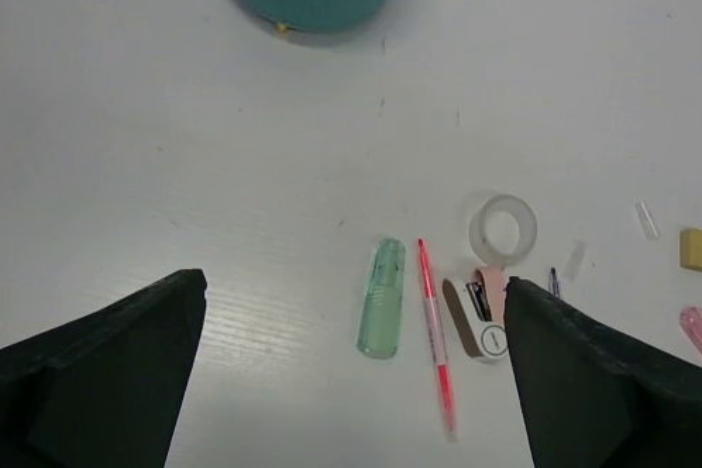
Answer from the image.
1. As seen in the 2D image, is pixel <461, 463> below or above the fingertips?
Pixel <461, 463> appears below the fingertips in the 2D image.
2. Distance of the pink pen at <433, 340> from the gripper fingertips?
Estimated at 261 mm.
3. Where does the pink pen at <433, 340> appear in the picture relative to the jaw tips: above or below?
The pink pen at <433, 340> appears below the jaw tips in the picture.
